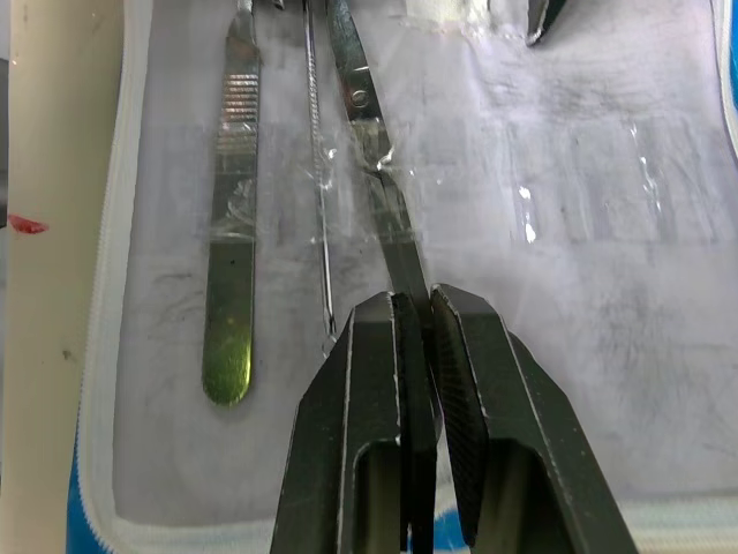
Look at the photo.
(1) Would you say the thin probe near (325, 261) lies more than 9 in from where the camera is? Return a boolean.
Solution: false
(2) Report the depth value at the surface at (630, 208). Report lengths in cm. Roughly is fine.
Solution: Around 12 cm.
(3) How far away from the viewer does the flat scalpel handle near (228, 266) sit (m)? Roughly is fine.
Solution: I'd estimate 0.11 m.
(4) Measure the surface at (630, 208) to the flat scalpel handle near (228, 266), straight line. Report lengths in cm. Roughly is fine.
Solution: roughly 11 cm
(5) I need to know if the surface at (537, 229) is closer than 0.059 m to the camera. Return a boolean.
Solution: false
